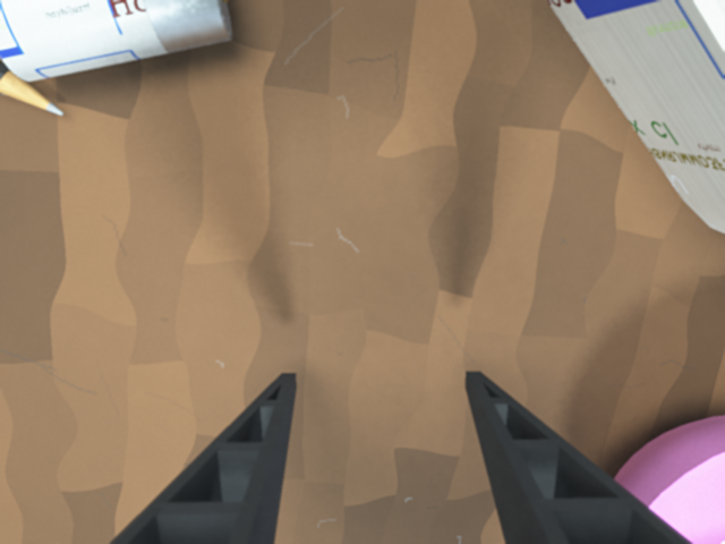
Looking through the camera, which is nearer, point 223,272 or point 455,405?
point 223,272

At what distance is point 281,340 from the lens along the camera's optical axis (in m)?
0.184

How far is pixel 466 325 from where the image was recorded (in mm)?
189

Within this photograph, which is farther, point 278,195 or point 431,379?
point 431,379

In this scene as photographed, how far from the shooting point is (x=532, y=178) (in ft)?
0.582

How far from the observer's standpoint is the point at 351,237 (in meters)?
0.177

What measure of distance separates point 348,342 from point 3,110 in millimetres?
114

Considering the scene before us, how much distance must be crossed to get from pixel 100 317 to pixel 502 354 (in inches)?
4.86

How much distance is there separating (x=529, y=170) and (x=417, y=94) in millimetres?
40

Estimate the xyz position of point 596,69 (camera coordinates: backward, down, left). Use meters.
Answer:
(-0.169, -0.057, -0.066)

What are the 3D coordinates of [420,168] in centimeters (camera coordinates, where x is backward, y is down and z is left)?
(-17.3, -3.0, -1.7)

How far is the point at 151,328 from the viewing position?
179mm

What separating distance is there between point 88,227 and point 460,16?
11.8cm

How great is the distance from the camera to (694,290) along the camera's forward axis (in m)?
0.193

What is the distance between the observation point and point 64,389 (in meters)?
0.181

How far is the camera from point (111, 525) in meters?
0.196

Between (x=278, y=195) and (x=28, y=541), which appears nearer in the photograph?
(x=278, y=195)
